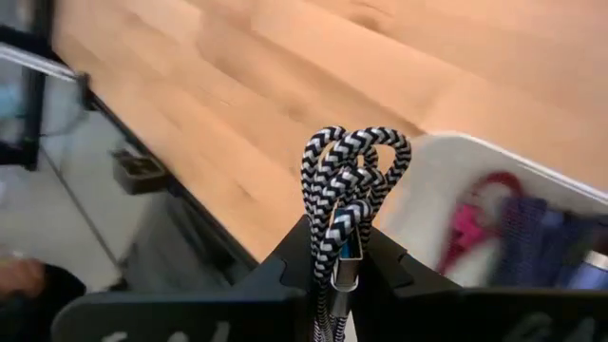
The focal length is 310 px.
**Question:** how far is it the spot at [552, 182] to the spot at [30, 146]
[A] 584 mm
[B] 866 mm
**Answer:** [B]

**Question:** distance from camera to the spot at [228, 120]?
[A] 328 mm
[B] 635 mm
[C] 1230 mm
[D] 2382 mm
**Answer:** [A]

**Question:** Does the spot at [443, 38] sit beyond the 150 mm mark from the camera?
[A] No
[B] Yes
**Answer:** [B]

**Question:** The spot at [552, 182] — depth?
[A] 295 mm
[B] 176 mm
**Answer:** [B]

**Question:** In this picture, how far from the camera is the spot at [273, 141]?
[A] 1257 mm
[B] 296 mm
[C] 2591 mm
[D] 609 mm
**Answer:** [B]

**Question:** Depth order question: does the spot at [261, 273] come after the spot at [30, 146] going away from the camera?
[A] Yes
[B] No
**Answer:** [B]

**Question:** If you stretched a string from the spot at [273, 141] straight to the spot at [443, 38], how long would it be?
[A] 94 mm
[B] 164 mm
**Answer:** [B]

**Question:** Estimate how far from the lens the spot at [70, 114] is.
[A] 563 mm
[B] 350 mm
[C] 904 mm
[D] 218 mm
**Answer:** [A]

